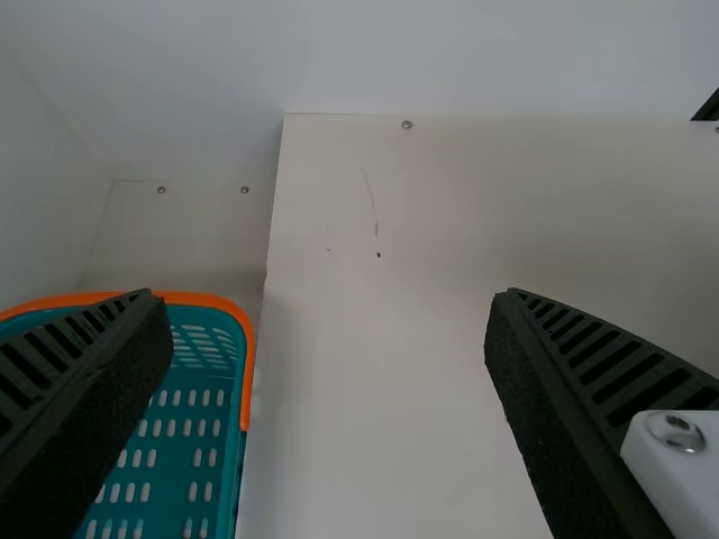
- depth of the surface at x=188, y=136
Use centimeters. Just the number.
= 64.3
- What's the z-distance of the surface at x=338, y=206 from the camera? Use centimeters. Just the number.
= 53.4
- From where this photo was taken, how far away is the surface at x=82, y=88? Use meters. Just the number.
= 0.564
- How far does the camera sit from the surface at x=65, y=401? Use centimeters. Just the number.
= 7.5
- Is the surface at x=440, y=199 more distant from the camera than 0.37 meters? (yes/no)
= yes
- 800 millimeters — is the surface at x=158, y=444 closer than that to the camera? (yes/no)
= yes
